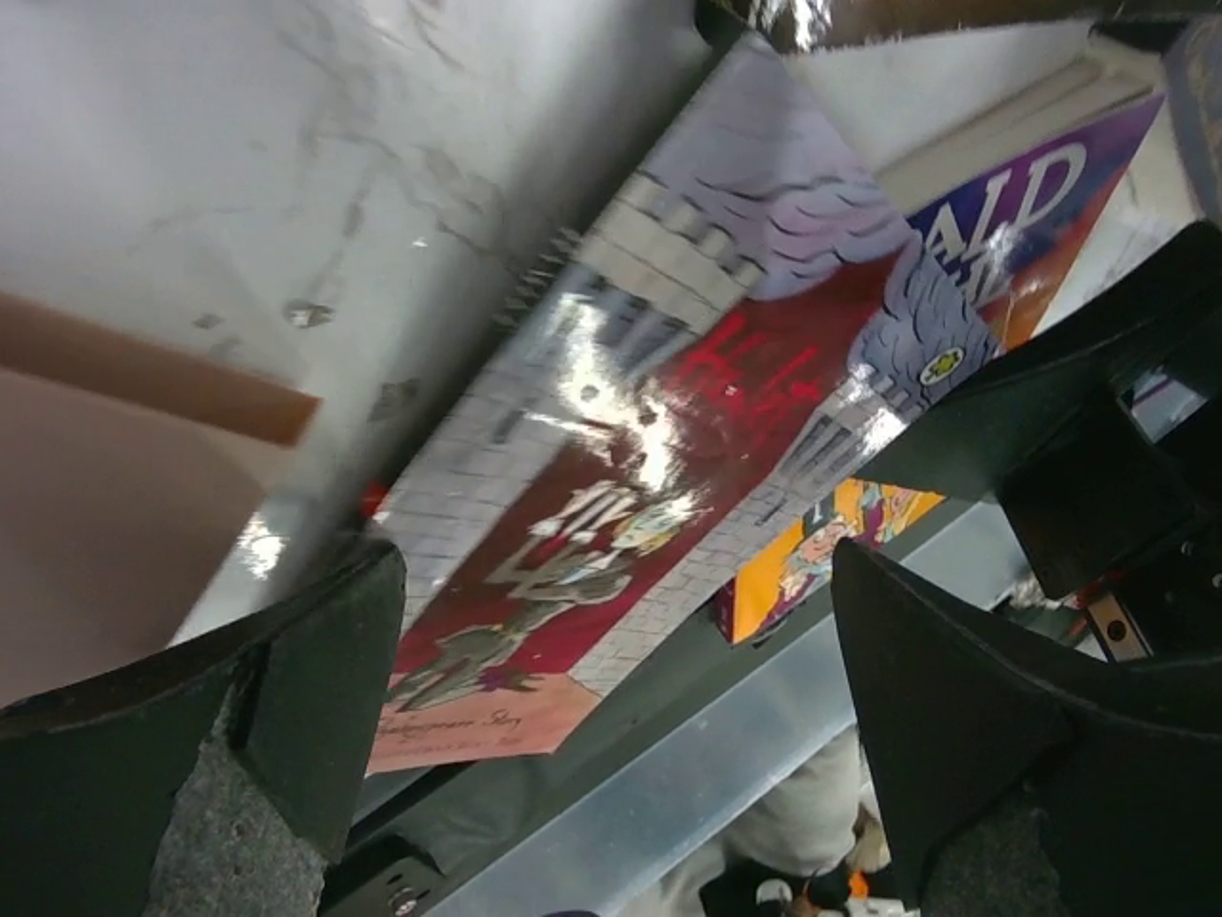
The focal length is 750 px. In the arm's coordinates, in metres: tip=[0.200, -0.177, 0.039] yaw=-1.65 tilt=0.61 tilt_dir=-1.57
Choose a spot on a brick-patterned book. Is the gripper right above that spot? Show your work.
Brick-patterned book: at (749, 323)
Where the gripper would land: (557, 486)
Offset right in the picture: about 0.044 m
Offset up in the picture: about 0.029 m
Picture right, in the arm's axes = (cos(yaw), sin(yaw)) = (cos(-1.65), sin(-1.65)) = (-0.079, -0.997)
Picture up, in the arm's axes = (-sin(yaw), cos(yaw)) = (0.997, -0.079)
Move = offset right * picture right + offset up * picture up = 0.044 * (-0.079, -0.997) + 0.029 * (0.997, -0.079) = (0.025, -0.046) m
New position = tip + move = (0.200, -0.177) + (0.025, -0.046) = (0.225, -0.223) m
Length of the move = sqrt(0.025^2 + (-0.046)^2) = 0.052 m
Lined up (within 0.02 m)? 0.052 >= 0.02, so no
